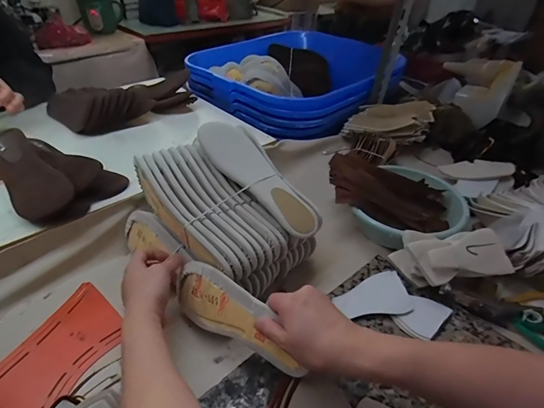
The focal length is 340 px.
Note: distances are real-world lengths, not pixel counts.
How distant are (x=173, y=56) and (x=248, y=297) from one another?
5.127ft

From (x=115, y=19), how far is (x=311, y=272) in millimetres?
1667

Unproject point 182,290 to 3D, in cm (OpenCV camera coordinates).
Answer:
(-12.9, 12.4, 49.2)

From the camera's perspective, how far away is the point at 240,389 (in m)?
0.410

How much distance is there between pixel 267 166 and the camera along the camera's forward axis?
0.543 metres

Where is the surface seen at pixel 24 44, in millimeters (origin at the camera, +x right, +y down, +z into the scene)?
(-636, -409, 878)

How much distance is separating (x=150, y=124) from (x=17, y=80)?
0.395 meters

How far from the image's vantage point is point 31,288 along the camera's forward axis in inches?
20.38

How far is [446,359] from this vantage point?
12.62 inches

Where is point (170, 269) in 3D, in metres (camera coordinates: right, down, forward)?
(-0.133, 0.086, 0.447)

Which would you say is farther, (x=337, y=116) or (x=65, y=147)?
(x=337, y=116)

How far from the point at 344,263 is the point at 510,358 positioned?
0.292m

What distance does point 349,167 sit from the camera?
0.618m

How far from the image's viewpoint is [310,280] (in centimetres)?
57.0

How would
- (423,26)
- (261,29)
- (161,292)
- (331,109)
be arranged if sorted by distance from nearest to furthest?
1. (161,292)
2. (331,109)
3. (423,26)
4. (261,29)

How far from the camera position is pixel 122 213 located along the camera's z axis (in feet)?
1.885

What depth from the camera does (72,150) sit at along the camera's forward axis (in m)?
0.677

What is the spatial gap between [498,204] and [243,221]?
1.492ft

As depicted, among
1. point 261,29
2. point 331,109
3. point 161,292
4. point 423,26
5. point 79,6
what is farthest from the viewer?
point 261,29

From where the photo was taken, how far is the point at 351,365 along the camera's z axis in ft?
1.077

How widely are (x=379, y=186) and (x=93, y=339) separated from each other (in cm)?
50.9

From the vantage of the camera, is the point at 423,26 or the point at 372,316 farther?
the point at 423,26

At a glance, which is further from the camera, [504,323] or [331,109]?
[331,109]
